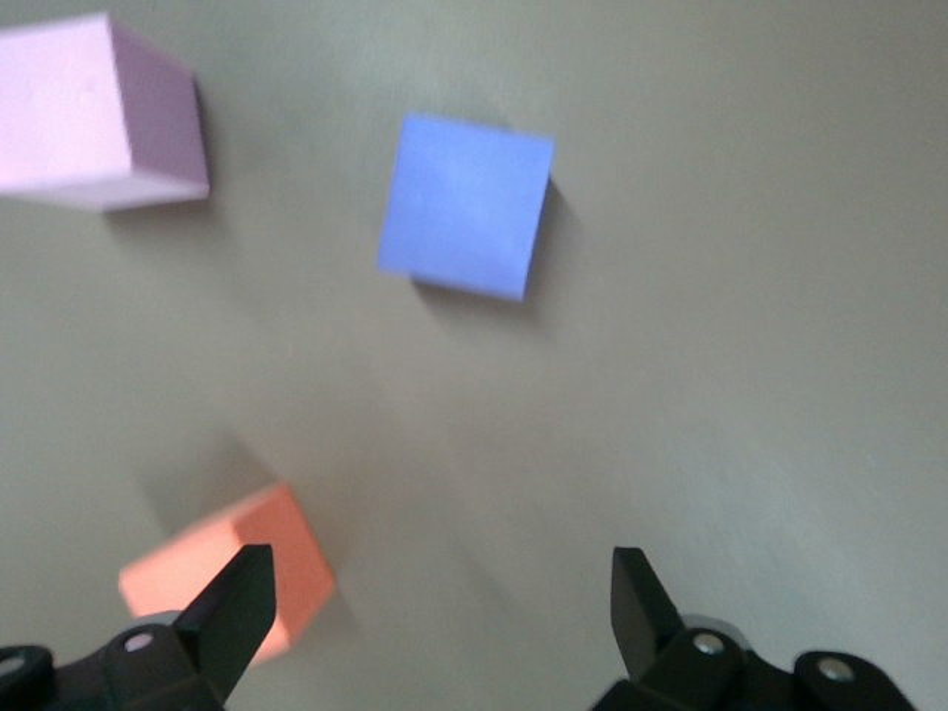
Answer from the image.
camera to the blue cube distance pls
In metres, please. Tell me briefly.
The blue cube sits about 0.224m away.
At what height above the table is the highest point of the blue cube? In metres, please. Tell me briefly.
It reaches 0.058m.
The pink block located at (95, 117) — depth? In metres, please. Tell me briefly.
0.232m from the camera.
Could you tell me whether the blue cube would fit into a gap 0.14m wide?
Yes.
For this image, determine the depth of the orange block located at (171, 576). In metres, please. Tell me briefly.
Close to 0.254m.
